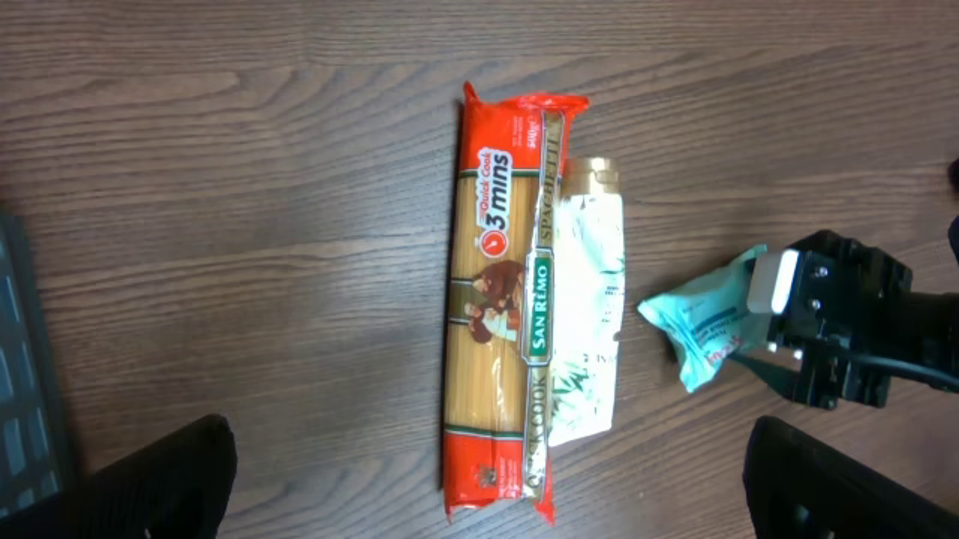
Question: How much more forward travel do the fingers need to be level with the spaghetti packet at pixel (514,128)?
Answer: Around 10.7 inches

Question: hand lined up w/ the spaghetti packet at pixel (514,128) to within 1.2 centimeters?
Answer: No

